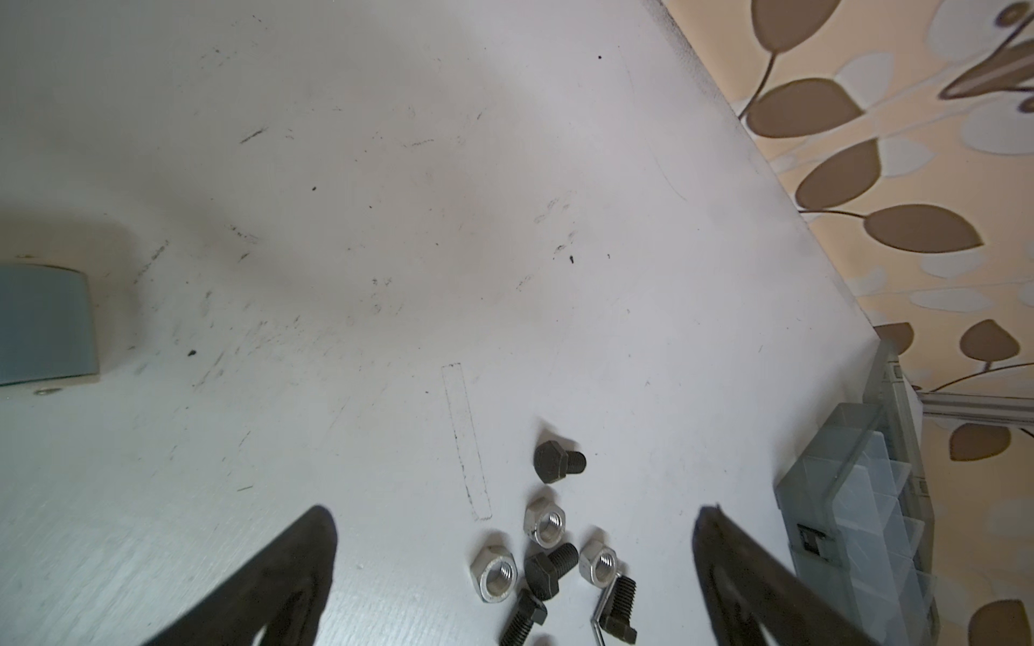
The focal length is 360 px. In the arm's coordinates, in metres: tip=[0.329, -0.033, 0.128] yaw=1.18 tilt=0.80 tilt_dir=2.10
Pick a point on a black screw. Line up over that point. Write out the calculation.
Black screw: at (543, 566)
Where the gripper would land: (397, 452)
Gap right in the image ≈ 0.083 m
Gap up in the image ≈ -0.067 m
Image right, in the arm's axes = (cos(yaw), sin(yaw)) = (cos(1.18), sin(1.18)) = (0.381, 0.925)
Image up, in the arm's axes = (-sin(yaw), cos(yaw)) = (-0.925, 0.381)
Move = gap right × image right + gap up × image up = 0.083 × (0.381, 0.925) + (-0.067) × (-0.925, 0.381) = (0.094, 0.051) m
Target = tip + move = (0.329, -0.033) + (0.094, 0.051) = (0.423, 0.018) m
Distance to move = √(0.094² + 0.051²) = 0.107 m
Already lined up (within 0.02 m)? 0.107 ≥ 0.02, so no
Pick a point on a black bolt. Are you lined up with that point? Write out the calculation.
Black bolt: at (554, 463)
Where the gripper would land: (397, 452)
Gap right in the image ≈ 0.091 m
Gap up in the image ≈ -0.012 m
Image right, in the arm's axes = (cos(yaw), sin(yaw)) = (cos(1.18), sin(1.18)) = (0.381, 0.925)
Image up, in the arm's axes = (-sin(yaw), cos(yaw)) = (-0.925, 0.381)
Move = gap right × image right + gap up × image up = 0.091 × (0.381, 0.925) + (-0.012) × (-0.925, 0.381) = (0.046, 0.080) m
Target = tip + move = (0.329, -0.033) + (0.046, 0.080) = (0.375, 0.047) m
Distance to move = √(0.046² + 0.080²) = 0.092 m
Lined up (within 0.02 m)? 0.092 ≥ 0.02, so no
